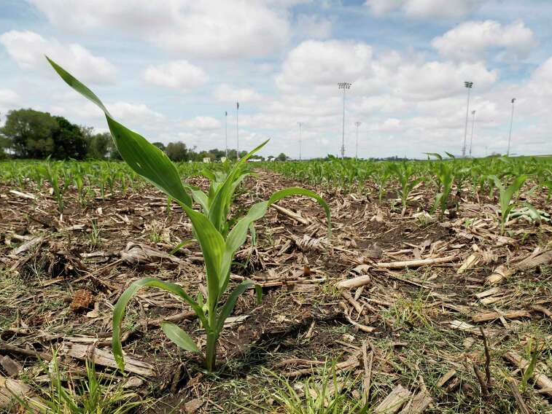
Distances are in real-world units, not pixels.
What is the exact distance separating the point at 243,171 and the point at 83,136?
7402 cm

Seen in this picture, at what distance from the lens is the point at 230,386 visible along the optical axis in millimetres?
1211

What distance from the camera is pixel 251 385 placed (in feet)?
3.96

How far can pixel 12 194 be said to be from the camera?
4.60 metres

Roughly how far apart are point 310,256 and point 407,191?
6.33 ft

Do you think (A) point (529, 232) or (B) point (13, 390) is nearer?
(B) point (13, 390)

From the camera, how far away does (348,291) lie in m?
1.89

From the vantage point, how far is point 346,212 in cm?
392

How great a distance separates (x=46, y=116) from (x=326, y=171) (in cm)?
6898

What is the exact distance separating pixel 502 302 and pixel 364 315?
79 centimetres

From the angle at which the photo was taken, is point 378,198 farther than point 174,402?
Yes

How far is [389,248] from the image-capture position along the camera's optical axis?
2703 mm

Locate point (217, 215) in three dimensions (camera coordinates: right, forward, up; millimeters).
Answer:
(-238, 1298, -35)

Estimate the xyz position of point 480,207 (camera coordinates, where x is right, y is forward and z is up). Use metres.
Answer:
(2.24, 3.56, 0.00)

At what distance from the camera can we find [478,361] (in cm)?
130

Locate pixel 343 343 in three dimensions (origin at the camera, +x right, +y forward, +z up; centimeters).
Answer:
(30, 145, -62)

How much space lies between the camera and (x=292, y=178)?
8904 mm

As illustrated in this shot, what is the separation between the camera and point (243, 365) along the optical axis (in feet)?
4.33

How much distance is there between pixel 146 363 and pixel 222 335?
1.15 ft

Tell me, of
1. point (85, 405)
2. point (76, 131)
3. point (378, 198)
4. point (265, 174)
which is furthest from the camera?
point (76, 131)

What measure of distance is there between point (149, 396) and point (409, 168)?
3880mm

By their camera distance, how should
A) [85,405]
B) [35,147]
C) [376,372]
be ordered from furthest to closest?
[35,147] > [376,372] > [85,405]

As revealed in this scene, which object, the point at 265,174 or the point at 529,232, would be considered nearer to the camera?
the point at 529,232
